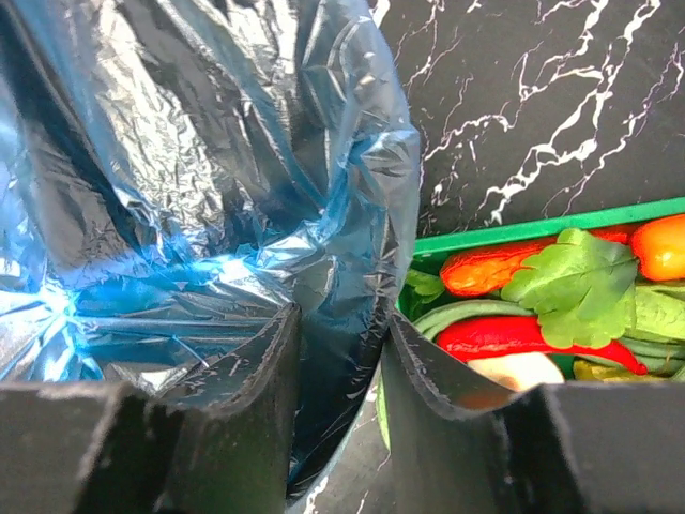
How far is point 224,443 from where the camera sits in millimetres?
57

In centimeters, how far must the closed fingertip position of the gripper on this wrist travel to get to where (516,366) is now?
22.8

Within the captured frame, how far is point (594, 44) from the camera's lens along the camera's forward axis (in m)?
0.359

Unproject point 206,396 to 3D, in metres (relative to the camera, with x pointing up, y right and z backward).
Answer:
(-0.023, -0.024, -0.072)

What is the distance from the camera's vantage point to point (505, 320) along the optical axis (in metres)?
0.323

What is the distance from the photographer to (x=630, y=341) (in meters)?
0.327

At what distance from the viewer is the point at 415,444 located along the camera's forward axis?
0.085m

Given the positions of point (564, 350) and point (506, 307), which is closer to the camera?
point (564, 350)

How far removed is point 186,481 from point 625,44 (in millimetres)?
455

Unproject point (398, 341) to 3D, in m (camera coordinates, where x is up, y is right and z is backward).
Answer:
(-0.021, 0.014, -0.111)

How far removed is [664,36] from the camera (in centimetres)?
35.4

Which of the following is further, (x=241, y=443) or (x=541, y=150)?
(x=541, y=150)

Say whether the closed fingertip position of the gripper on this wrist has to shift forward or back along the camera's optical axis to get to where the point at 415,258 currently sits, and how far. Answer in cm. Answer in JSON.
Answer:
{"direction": "forward", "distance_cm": 20.5}

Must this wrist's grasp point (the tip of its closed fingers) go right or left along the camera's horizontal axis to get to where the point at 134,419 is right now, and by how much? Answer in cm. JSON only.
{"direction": "left", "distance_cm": 1.8}

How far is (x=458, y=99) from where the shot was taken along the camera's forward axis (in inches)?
14.64

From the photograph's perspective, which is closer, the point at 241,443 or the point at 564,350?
the point at 241,443

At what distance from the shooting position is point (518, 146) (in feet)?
1.211

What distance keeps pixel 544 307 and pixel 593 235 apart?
2.63 inches

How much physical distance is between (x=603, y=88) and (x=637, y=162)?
0.071 metres

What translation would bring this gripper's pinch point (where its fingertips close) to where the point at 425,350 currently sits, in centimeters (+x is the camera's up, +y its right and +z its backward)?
(-0.2, 2.1, 4.9)

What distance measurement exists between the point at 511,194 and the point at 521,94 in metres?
0.088

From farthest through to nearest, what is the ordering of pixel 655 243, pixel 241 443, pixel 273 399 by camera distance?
1. pixel 655 243
2. pixel 273 399
3. pixel 241 443

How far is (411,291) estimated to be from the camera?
0.347 metres

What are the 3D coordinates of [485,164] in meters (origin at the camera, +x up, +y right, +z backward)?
(0.087, 0.123, -0.372)

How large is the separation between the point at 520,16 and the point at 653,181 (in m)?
0.185

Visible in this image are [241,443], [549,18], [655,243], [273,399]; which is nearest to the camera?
[241,443]

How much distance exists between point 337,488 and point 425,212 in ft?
0.900
